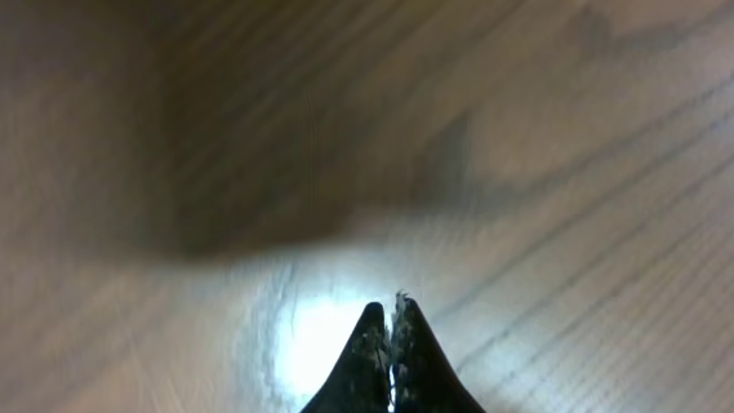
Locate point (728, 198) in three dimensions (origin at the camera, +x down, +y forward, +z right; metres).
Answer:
(-0.003, 0.157, 0.141)

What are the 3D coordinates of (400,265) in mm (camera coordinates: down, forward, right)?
(20, 145, 12)

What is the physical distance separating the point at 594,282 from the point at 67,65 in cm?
19.0

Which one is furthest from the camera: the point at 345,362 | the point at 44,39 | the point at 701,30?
the point at 701,30

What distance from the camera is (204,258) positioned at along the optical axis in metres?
0.137

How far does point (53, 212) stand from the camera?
130mm

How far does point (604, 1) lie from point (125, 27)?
15.8 cm

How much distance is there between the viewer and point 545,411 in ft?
0.520

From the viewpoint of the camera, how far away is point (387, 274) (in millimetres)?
144

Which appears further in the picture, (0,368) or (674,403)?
(674,403)

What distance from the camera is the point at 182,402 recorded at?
0.465 feet

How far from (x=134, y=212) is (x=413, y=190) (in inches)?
3.50

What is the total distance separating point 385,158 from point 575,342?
101mm

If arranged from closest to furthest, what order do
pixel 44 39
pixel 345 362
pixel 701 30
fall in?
pixel 345 362 → pixel 44 39 → pixel 701 30

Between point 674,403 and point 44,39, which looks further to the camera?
point 674,403

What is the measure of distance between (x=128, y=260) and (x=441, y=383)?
113 millimetres

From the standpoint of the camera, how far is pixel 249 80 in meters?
0.131

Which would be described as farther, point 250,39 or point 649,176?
point 649,176

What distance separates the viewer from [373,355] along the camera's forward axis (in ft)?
0.230

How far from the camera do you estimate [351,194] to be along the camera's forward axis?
14.0 cm

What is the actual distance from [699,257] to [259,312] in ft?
0.549

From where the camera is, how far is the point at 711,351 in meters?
0.165

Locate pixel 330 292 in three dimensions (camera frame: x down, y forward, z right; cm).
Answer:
(2.9, 14.3, -1.2)
